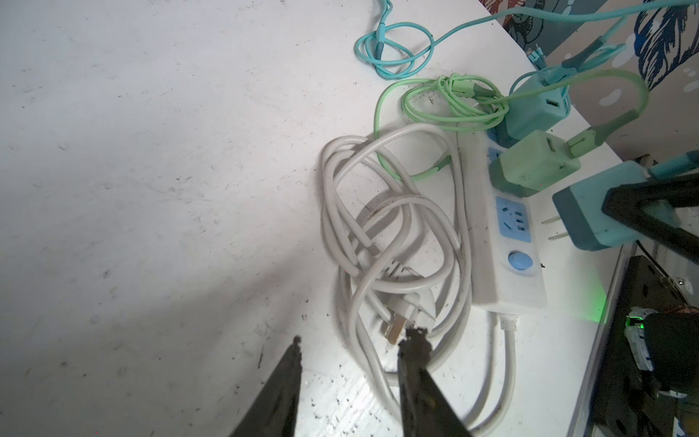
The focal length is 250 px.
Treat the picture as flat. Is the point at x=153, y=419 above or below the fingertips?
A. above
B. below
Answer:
B.
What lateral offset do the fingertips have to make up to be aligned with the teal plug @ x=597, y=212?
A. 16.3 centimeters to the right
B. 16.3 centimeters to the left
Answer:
A.
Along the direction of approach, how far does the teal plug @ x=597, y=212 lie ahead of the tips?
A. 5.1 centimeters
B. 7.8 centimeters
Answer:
B.
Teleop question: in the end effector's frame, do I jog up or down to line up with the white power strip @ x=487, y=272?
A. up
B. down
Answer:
B.
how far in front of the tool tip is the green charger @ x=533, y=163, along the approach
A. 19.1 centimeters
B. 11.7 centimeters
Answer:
B.
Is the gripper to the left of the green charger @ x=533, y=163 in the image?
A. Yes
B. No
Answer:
A.
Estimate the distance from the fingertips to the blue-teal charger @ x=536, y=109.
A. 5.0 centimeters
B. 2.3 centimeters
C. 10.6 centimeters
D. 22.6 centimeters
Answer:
D.
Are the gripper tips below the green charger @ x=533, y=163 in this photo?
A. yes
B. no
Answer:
A.
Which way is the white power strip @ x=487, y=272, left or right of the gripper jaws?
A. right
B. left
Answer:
A.
